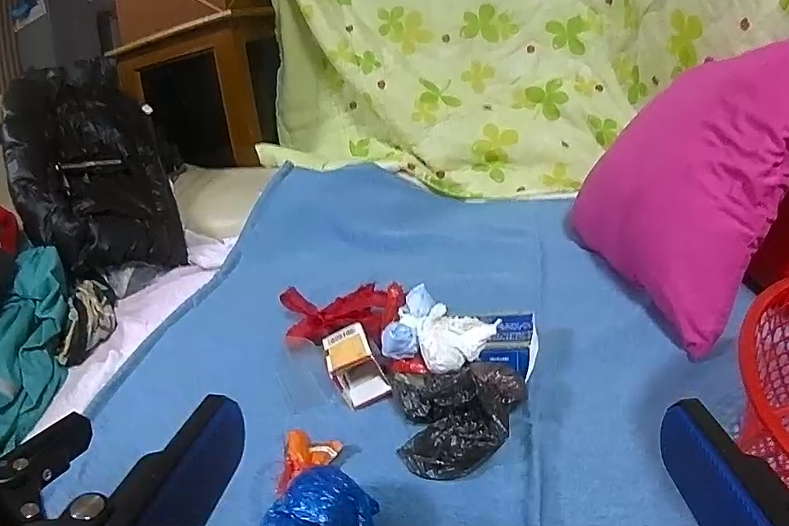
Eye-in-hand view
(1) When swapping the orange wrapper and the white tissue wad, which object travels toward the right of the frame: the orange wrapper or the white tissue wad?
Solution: The orange wrapper.
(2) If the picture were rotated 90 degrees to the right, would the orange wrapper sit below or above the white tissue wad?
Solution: Above.
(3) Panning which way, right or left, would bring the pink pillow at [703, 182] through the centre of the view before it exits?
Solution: Right.
